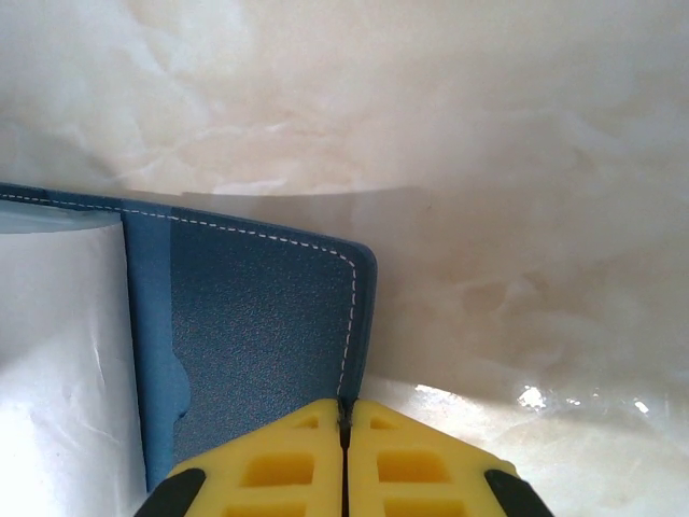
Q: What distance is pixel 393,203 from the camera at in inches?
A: 3.7
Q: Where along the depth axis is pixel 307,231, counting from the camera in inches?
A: 4.0
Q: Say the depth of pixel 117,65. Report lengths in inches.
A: 4.2
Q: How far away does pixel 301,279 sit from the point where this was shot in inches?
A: 3.9
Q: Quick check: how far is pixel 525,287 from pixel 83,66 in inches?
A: 4.8
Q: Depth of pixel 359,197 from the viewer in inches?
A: 3.8
